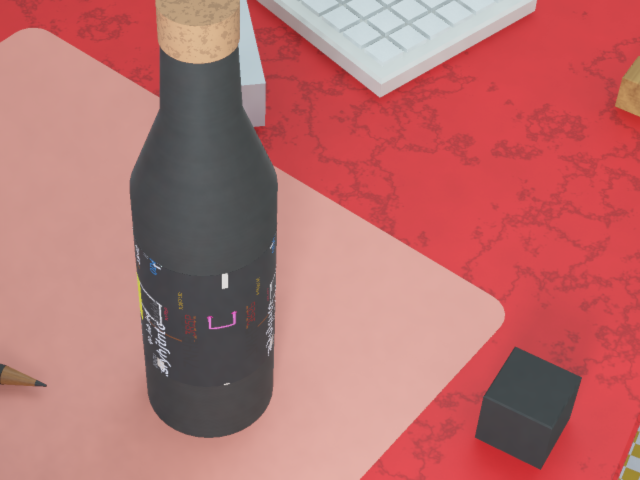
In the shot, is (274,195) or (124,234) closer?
(274,195)

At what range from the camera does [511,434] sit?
63.6 centimetres

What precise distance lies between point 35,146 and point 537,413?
1.056ft

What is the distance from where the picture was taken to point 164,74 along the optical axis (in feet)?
1.681

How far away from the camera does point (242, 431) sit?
0.651 metres

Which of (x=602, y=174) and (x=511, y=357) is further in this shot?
(x=602, y=174)

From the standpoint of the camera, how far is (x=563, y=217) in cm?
75.2

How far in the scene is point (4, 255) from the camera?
0.718 m

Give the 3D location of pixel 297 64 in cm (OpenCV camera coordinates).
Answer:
(-1.3, -10.4, 82.8)

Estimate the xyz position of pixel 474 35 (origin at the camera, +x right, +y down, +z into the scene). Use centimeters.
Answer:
(9.3, -12.3, 83.7)

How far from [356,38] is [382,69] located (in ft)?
0.092

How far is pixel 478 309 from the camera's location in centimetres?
70.6

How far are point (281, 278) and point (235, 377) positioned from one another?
0.350 ft

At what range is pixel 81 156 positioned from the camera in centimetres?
76.9

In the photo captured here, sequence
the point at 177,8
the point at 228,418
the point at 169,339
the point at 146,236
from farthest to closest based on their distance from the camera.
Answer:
the point at 228,418, the point at 169,339, the point at 146,236, the point at 177,8

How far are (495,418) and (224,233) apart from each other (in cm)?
16.9

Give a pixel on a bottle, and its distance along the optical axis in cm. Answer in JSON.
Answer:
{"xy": [205, 231], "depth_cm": 54.5}

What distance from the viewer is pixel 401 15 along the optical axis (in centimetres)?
83.6
